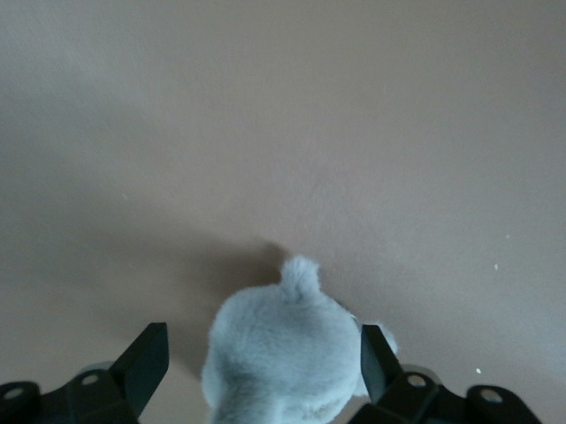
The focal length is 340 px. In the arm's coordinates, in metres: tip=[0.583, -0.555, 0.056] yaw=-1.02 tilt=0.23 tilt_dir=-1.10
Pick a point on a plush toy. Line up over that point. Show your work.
Plush toy: at (284, 344)
Going straight down, the gripper lands at: (263, 343)
Gap right in the image ≈ 0.010 m
Gap up in the image ≈ -0.003 m
Image right, in the arm's axes = (cos(yaw), sin(yaw)) = (cos(-1.02), sin(-1.02)) = (0.523, -0.852)
Image up, in the arm's axes = (-sin(yaw), cos(yaw)) = (0.852, 0.523)
Move = gap right × image right + gap up × image up = 0.010 × (0.523, -0.852) + (-0.003) × (0.852, 0.523) = (0.003, -0.010) m
Target = tip + move = (0.583, -0.555) + (0.003, -0.010) = (0.586, -0.565) m
Length of the move = √(0.003² + (-0.010)²) = 0.010 m
Already lined up (within 0.02 m)? 0.010 < 0.02, so yes
